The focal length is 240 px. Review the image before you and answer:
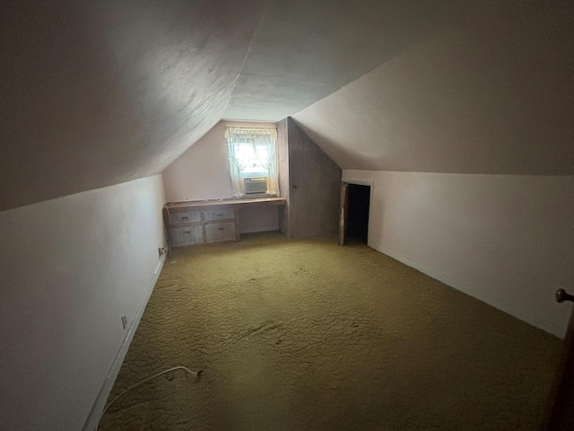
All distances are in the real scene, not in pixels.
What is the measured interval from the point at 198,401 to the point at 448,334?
1914 mm

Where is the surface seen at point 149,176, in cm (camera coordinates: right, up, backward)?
(-183, 52, -314)

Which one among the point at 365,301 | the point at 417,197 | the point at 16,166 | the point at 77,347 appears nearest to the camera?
the point at 16,166

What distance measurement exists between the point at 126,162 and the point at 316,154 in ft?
10.8

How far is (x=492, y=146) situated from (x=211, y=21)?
2.21 m

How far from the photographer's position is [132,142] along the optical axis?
142 centimetres

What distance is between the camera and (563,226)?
181 centimetres

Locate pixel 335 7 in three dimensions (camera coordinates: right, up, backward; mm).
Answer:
(265, 1126, -1279)

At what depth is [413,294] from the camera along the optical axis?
2543mm

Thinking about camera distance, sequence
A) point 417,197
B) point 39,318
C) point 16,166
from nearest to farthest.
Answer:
point 16,166
point 39,318
point 417,197

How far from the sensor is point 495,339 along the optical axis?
1838mm

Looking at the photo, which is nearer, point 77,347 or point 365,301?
point 77,347

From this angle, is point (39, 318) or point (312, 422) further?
point (312, 422)

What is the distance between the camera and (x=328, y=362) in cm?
167

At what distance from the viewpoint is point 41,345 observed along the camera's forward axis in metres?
0.96

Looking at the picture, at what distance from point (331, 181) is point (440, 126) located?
2557 mm

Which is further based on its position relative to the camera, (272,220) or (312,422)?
(272,220)

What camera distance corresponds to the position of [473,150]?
2.09 metres

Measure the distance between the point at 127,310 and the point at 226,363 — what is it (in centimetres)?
94

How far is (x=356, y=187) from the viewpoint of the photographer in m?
4.83

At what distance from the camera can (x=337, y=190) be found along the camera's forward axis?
4.65 metres

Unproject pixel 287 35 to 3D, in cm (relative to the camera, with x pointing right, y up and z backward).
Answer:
(0, 117, -154)

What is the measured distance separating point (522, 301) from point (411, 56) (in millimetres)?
2262
